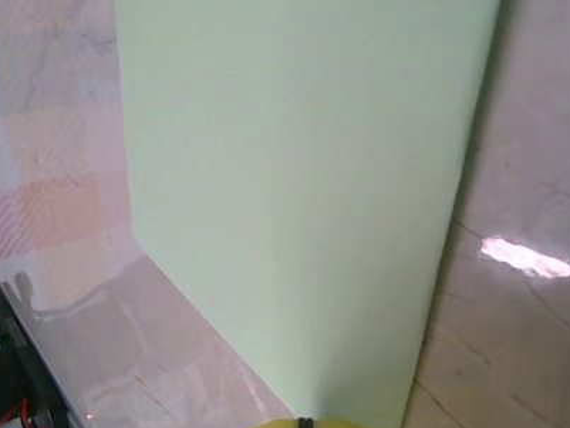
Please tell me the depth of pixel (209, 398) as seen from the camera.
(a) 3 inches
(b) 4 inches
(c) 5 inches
c
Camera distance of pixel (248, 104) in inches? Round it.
4 inches.
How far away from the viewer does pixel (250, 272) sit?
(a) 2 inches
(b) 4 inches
b
